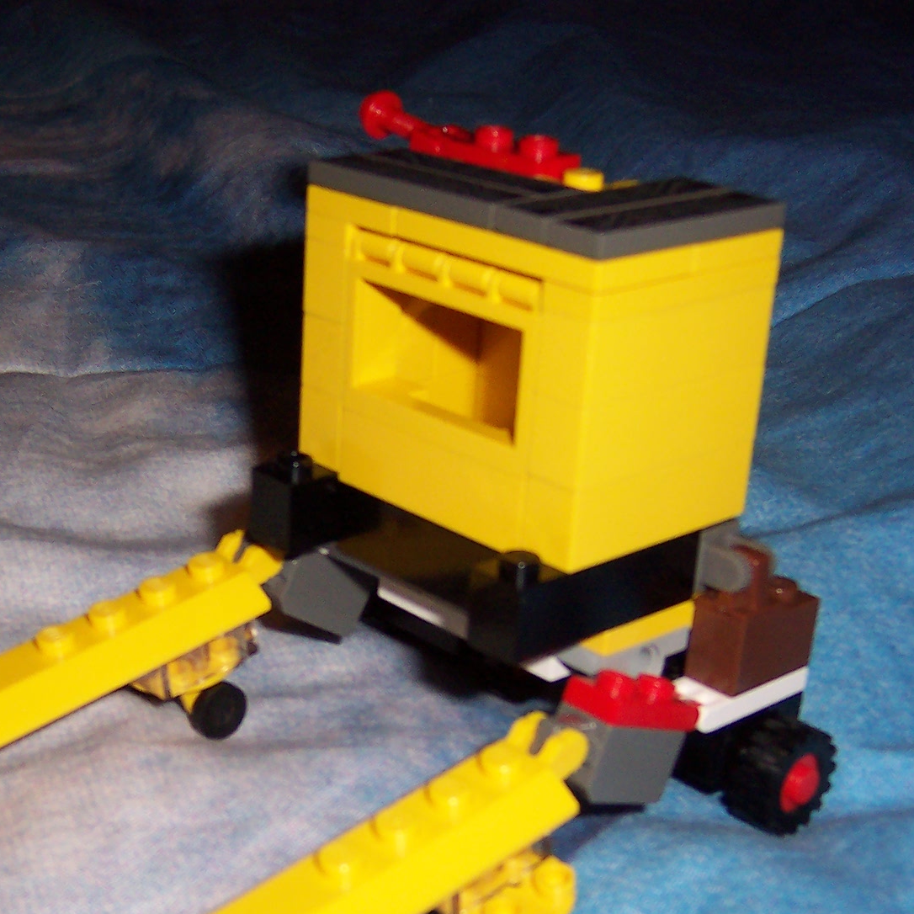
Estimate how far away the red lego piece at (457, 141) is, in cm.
22.6
